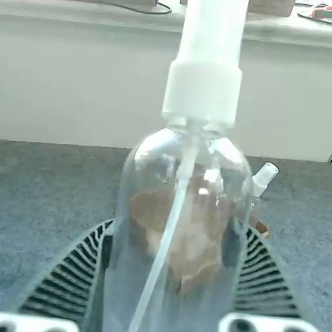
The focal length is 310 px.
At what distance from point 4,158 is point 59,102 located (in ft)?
0.490

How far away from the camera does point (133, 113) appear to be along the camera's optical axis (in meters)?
0.639

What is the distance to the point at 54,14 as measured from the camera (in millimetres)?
519

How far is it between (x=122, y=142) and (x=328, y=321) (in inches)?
18.89

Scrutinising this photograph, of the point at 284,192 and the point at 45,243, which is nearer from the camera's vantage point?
the point at 45,243

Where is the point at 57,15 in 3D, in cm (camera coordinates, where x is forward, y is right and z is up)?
(52.0, -18.2, 25.2)

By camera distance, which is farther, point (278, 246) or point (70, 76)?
point (70, 76)

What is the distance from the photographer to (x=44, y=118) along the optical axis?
632 mm

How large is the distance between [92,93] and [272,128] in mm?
385

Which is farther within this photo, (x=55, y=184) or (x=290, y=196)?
(x=290, y=196)

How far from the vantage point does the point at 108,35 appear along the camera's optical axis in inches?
21.71

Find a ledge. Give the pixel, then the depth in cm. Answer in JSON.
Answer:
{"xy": [69, 16], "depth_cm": 52.3}

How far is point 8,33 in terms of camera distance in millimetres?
537

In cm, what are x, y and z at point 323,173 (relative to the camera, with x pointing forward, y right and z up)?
(66.3, 33.1, -1.7)

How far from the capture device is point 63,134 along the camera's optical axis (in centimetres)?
65.6

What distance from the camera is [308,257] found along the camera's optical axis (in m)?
0.473

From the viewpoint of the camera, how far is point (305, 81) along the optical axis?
2.039 ft

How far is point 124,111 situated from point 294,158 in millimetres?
401
